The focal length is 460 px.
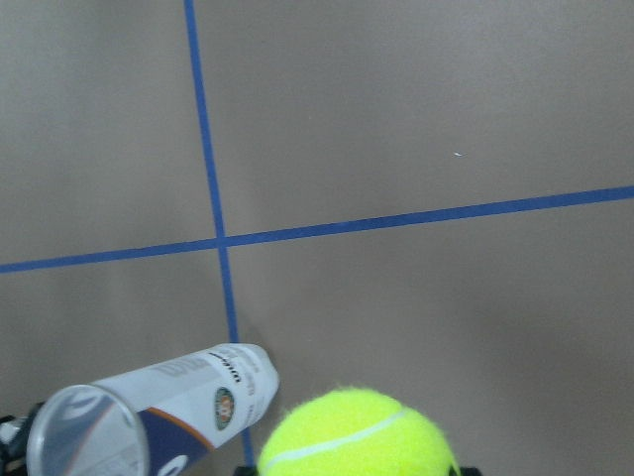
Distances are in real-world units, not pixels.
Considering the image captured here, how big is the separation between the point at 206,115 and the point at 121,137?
0.333ft

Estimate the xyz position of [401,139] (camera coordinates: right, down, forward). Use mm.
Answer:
(76, -87, 410)

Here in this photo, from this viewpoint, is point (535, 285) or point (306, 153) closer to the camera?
point (535, 285)

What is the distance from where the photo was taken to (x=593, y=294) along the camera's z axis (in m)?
0.373

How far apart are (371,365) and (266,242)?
15.2 cm

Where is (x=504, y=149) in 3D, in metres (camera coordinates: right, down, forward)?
(0.159, -0.074, 0.388)

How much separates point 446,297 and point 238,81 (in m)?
0.284

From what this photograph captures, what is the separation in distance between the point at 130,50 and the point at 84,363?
1.124ft

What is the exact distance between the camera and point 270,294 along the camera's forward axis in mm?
445

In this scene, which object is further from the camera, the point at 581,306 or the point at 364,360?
the point at 364,360

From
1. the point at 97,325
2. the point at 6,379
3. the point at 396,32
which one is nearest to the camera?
the point at 396,32

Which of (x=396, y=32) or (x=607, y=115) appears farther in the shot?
(x=396, y=32)

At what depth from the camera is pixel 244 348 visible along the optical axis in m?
0.409

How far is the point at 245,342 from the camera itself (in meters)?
0.453

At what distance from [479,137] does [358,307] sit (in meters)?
0.185

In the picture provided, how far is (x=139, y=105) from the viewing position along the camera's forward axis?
0.478 meters

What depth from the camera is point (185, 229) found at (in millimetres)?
467

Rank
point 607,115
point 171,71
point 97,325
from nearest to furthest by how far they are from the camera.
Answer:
1. point 607,115
2. point 171,71
3. point 97,325

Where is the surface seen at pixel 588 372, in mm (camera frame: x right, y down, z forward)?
(224, 112, 376)

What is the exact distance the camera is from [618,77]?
36.5 cm

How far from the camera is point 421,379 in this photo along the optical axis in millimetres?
410

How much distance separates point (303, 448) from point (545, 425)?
334 mm

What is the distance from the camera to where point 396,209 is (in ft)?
1.352
